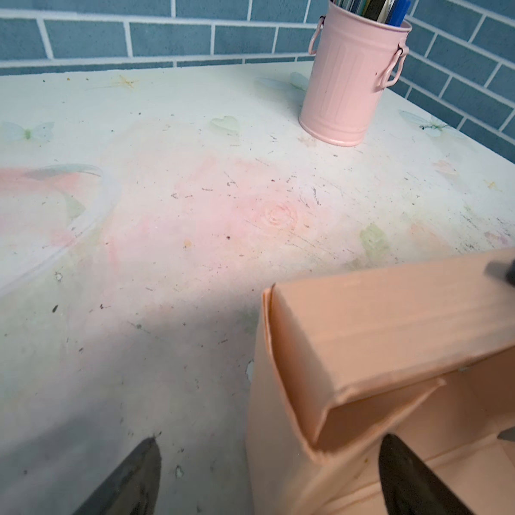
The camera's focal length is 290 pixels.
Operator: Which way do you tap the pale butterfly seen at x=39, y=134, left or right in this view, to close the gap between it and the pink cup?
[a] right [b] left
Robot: a
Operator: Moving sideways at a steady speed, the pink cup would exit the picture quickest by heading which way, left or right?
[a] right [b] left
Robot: a
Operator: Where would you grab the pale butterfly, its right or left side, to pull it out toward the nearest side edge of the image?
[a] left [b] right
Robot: a
